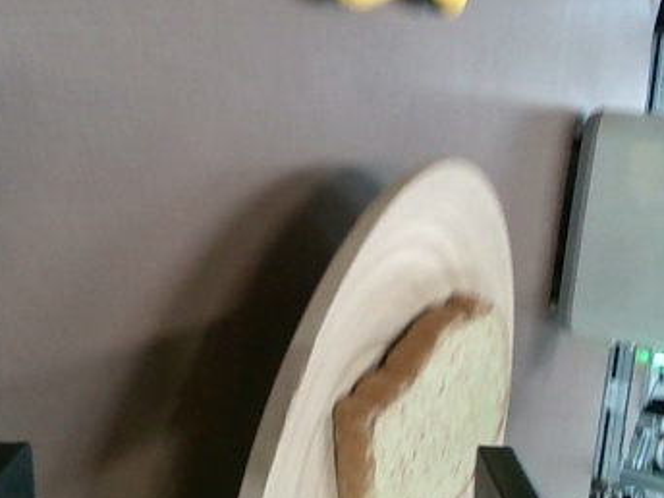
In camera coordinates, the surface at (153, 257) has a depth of 221 mm.
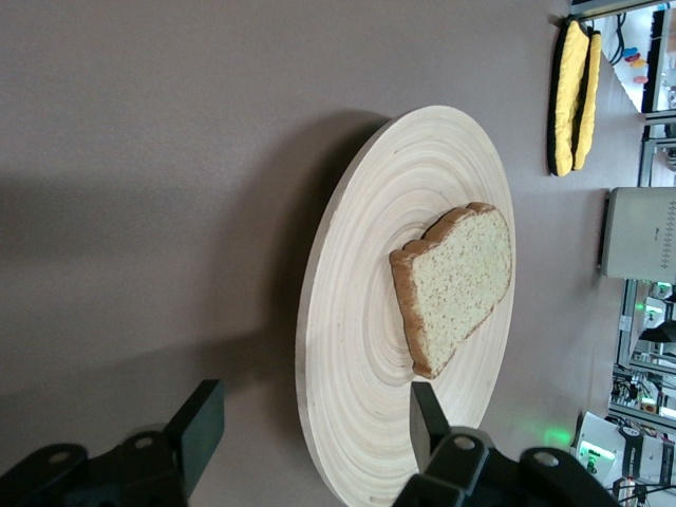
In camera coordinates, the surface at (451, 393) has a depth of 382 mm.
